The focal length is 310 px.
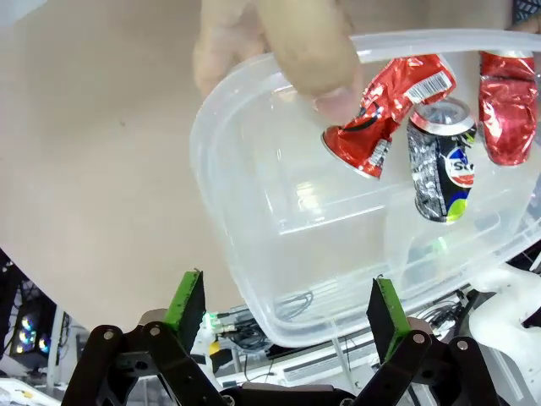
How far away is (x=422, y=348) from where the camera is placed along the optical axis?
8.8 centimetres

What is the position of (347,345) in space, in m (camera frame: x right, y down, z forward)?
(0.283, 0.510, 1.032)

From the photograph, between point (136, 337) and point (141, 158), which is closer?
point (136, 337)

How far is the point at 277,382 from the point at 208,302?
70.0 cm

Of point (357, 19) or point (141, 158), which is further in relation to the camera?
point (141, 158)

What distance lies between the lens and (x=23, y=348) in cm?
141.2

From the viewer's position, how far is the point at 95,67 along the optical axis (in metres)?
0.264

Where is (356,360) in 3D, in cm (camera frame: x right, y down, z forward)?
(34.6, 61.7, 109.7)

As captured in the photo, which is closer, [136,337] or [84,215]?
[136,337]

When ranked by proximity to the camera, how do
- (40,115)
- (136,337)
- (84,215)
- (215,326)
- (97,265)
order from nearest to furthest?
1. (136,337)
2. (40,115)
3. (84,215)
4. (97,265)
5. (215,326)

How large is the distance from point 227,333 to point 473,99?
2.946 ft

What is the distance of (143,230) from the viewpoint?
1.383 ft

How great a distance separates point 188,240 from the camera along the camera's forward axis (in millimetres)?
455

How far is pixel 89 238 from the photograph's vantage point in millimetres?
407

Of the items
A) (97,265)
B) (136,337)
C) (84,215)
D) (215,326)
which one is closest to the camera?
(136,337)

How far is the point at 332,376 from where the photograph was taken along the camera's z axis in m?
1.108

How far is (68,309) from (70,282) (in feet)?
0.346

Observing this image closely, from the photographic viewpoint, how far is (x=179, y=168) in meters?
0.373

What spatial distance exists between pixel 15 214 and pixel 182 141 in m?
0.287

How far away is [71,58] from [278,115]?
0.246 m

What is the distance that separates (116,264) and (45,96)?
0.289 metres

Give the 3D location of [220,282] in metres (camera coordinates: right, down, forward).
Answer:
(-0.090, 0.134, 0.537)

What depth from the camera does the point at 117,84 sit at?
285mm
